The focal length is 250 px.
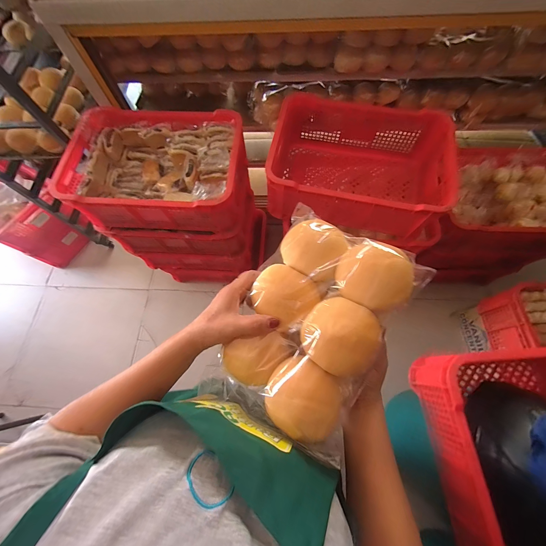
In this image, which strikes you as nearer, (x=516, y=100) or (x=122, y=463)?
(x=122, y=463)

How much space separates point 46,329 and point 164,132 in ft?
3.98

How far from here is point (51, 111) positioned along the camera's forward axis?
771mm

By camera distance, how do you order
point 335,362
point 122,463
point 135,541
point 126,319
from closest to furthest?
point 135,541
point 122,463
point 335,362
point 126,319

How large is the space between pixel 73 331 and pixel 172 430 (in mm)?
1472

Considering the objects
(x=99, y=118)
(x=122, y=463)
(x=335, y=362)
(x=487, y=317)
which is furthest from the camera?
(x=487, y=317)

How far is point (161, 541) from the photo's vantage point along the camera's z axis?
161mm

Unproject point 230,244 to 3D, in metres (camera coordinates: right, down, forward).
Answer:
(-0.158, -0.107, 0.936)

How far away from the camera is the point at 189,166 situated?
0.78 m

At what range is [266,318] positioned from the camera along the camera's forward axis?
306mm

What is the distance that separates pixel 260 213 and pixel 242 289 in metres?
0.93

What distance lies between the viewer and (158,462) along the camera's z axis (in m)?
0.20

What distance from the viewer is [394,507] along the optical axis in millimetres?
279

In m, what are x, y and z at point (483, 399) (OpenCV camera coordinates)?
(0.454, 0.273, 0.539)

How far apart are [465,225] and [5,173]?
1693mm

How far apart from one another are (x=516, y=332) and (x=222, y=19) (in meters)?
1.33

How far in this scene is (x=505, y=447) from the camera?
48.3 cm

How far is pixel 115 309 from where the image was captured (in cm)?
139.8

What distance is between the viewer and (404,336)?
1.37 m

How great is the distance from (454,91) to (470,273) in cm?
77.8

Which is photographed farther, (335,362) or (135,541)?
(335,362)

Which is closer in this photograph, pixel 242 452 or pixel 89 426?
pixel 242 452

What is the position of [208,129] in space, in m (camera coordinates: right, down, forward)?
(-0.213, -0.474, 0.822)
